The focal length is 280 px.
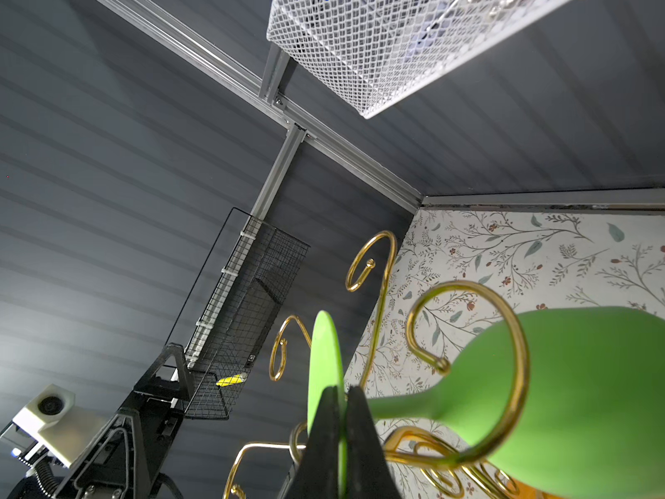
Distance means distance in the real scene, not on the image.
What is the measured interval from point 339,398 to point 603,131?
1.372ft

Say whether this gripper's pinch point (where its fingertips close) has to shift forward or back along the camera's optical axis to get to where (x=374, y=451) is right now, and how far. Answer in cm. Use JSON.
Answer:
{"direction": "back", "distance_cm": 2.8}

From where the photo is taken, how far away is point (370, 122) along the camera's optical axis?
55.5 cm

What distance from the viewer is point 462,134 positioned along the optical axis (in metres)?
0.442

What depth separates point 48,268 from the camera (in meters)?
0.567

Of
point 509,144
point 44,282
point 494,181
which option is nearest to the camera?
point 509,144

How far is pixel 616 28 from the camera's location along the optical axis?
0.214 meters

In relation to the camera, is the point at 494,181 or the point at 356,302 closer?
the point at 494,181

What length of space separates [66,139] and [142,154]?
122 mm

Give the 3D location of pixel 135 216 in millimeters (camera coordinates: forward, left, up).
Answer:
(602, 411, 66)

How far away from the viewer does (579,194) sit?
0.412 m

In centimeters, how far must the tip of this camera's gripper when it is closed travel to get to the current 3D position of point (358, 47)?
20.4

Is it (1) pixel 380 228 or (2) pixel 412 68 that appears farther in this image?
(1) pixel 380 228

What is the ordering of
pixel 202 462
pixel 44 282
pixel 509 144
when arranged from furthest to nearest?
pixel 202 462, pixel 44 282, pixel 509 144

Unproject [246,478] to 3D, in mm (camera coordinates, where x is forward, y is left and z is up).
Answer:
(769, 227, -571)

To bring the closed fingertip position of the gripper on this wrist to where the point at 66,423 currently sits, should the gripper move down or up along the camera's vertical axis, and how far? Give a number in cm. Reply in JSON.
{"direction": "down", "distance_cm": 11.7}

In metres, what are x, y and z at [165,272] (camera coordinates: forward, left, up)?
(0.635, 0.367, -0.046)

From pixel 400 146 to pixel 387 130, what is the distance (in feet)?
0.167

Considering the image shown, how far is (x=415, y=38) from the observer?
0.182m

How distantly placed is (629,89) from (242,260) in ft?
2.177

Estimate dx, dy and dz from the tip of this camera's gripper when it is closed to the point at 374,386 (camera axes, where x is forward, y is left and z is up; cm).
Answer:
(53.8, -9.3, -24.1)

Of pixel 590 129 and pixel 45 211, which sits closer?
pixel 590 129

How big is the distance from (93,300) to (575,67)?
0.844 metres

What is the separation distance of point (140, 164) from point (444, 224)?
66.8cm

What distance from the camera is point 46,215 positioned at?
21.85 inches

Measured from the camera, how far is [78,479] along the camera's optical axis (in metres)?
0.247

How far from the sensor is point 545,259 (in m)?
0.409
